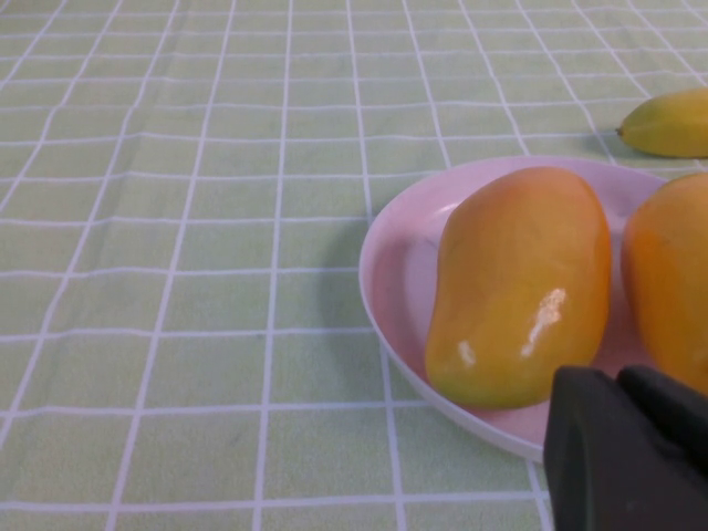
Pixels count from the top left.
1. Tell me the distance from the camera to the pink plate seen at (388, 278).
The pink plate seen at (388, 278) sits about 0.31 m away.
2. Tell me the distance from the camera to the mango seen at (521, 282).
The mango seen at (521, 282) sits about 0.23 m away.
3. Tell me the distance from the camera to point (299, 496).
Point (299, 496) sits about 0.24 m away.
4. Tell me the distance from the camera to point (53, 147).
Point (53, 147) sits about 0.41 m away.
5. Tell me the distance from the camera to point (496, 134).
Point (496, 134) sits about 0.42 m away.
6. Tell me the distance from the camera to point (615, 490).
Point (615, 490) sits about 0.07 m away.
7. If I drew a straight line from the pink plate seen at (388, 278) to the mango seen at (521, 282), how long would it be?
About 0.09 m, straight-line.
